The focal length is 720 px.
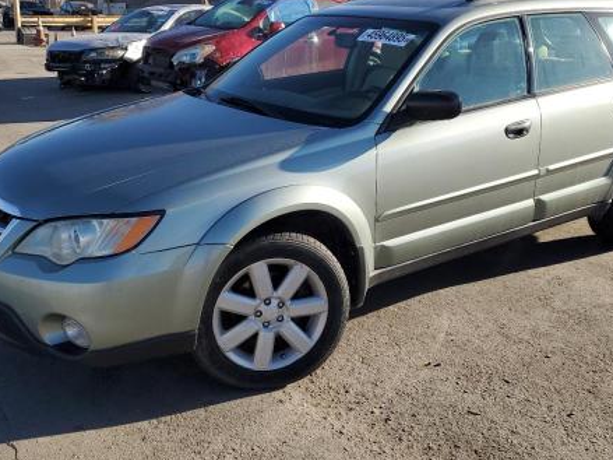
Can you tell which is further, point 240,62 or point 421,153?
point 240,62

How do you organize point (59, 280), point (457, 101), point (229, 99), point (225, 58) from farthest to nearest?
point (225, 58), point (229, 99), point (457, 101), point (59, 280)

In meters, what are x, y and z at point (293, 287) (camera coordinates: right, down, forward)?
(-0.06, 0.26, 3.24)

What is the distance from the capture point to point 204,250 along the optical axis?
294 cm

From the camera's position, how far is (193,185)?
9.81 ft

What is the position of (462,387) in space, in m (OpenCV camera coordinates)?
(0.72, 0.73, 3.34)

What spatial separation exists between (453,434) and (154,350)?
1278 millimetres

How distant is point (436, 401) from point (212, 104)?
2037 millimetres

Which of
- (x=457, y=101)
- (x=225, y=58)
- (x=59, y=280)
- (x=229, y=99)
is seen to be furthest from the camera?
(x=225, y=58)

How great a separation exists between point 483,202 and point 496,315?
2.13 feet

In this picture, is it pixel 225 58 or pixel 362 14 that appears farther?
pixel 225 58

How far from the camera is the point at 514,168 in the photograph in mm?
4019

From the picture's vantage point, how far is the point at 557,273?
465 centimetres

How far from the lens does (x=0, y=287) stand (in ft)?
9.70

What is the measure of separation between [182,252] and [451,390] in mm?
1392

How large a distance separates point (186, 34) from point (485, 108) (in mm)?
7607

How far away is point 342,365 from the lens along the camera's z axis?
3.55 meters

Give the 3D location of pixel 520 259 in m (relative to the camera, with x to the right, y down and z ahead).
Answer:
(1.46, 0.20, 4.88)

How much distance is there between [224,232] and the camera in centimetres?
297

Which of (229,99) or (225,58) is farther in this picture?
(225,58)

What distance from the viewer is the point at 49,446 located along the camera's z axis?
294 cm

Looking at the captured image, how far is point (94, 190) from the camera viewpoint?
299cm

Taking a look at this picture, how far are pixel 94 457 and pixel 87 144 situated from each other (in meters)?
1.48
